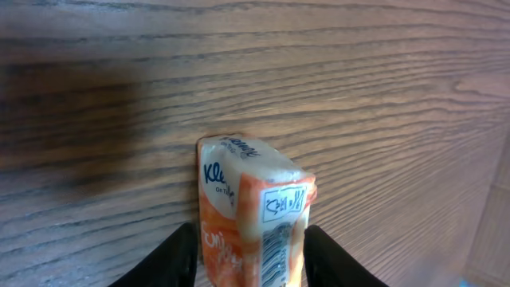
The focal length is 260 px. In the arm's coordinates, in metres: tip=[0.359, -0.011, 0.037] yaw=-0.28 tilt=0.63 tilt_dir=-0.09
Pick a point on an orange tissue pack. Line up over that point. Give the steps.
Orange tissue pack: pixel (253, 200)
Where the gripper would land: (252, 237)
Error right in the image ≈ -0.005 m
Error up in the image ≈ 0.021 m
Image right, in the arm's axes = (cos(yaw), sin(yaw)) = (cos(-0.28), sin(-0.28)) = (0.961, -0.276)
Image up, in the arm's axes = (-sin(yaw), cos(yaw)) = (0.276, 0.961)
Move = error right × image right + error up × image up = -0.005 × (0.961, -0.276) + 0.021 × (0.276, 0.961) = (0.001, 0.022) m
Target = tip + move = (0.359, -0.011) + (0.001, 0.022) = (0.360, 0.011) m
Distance to move = √(0.001² + 0.022²) = 0.022 m
Lined up before moving (within 0.02 m)? 0.022 ≥ 0.02, so no
